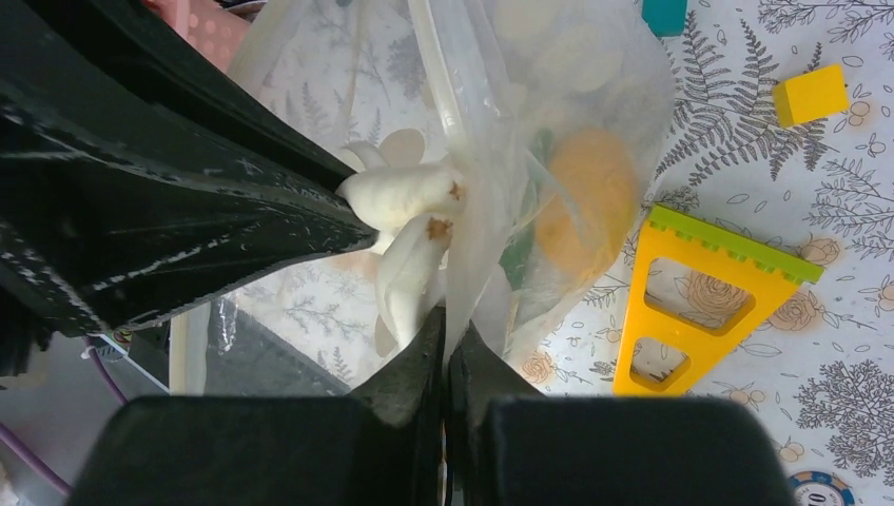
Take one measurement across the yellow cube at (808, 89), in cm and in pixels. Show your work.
Real size ≈ 2.4 cm
Edges: (804, 74), (817, 118)
Apparent size = √((817 - 804)² + (118 - 74)²) = 46 px
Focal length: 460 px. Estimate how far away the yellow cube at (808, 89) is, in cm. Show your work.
Depth = focal length · real size / apparent size = 460 · 2.4 / 46 = 24.0 cm
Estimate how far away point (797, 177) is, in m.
0.273
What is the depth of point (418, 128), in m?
0.349
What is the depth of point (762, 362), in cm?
29.7
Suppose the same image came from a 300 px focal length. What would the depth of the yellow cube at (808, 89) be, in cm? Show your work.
Depth = focal length · real size / apparent size = 300 · 2.4 / 46 = 15.7 cm
